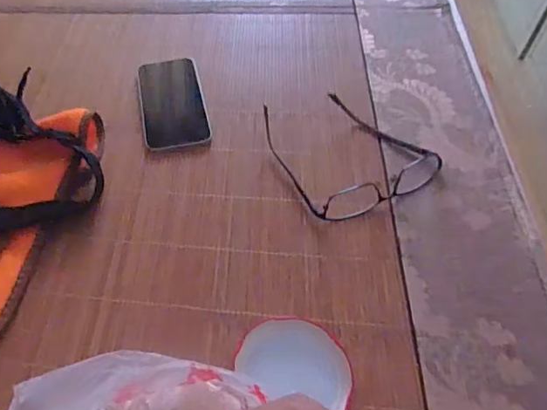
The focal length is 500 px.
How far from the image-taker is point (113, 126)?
0.53 meters

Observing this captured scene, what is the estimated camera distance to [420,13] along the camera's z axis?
0.68 m

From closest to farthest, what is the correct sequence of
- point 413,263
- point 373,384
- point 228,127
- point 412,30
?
point 373,384 < point 413,263 < point 228,127 < point 412,30

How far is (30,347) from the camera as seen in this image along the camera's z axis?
1.220ft

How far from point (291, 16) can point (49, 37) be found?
1.086 feet

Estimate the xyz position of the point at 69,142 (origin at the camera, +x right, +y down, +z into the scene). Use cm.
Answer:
(-20.9, -6.4, 47.7)

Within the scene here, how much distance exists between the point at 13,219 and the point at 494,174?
45.1cm

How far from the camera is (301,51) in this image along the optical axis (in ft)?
2.06

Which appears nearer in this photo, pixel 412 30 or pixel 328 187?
pixel 328 187

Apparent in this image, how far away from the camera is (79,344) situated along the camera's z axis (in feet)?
1.25

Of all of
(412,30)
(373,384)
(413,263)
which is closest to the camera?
(373,384)

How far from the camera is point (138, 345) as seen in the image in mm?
386

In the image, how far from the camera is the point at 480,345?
416 millimetres

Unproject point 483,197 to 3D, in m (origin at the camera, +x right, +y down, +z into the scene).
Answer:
(0.184, -0.008, 0.498)

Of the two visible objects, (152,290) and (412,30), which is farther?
(412,30)

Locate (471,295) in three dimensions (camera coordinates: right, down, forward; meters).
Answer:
(0.152, 0.071, 0.440)

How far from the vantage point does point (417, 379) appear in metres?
0.39

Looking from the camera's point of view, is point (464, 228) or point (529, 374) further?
point (464, 228)

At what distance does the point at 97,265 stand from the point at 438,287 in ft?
0.94

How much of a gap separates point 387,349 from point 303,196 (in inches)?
5.97

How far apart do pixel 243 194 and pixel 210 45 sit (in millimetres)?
242

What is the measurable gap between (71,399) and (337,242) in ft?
0.85

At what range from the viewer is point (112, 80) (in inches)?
22.60
